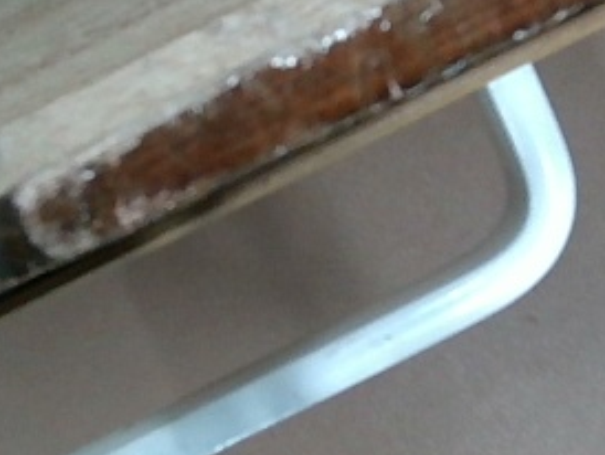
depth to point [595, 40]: 27 centimetres.
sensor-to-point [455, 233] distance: 27 centimetres.
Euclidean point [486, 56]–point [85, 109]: 5 centimetres.
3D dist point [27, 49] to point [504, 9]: 11 centimetres.
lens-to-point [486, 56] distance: 11 centimetres.
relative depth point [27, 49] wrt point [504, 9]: 7 centimetres.
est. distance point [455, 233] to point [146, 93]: 18 centimetres.
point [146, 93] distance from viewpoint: 11 centimetres.
